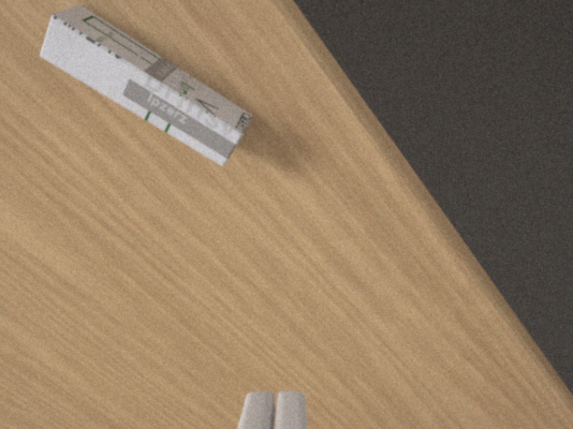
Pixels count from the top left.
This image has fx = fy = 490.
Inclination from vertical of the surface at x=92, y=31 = 0 degrees
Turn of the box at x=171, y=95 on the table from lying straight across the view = 32 degrees
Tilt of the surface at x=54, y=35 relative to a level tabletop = 1 degree
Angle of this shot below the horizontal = 59 degrees
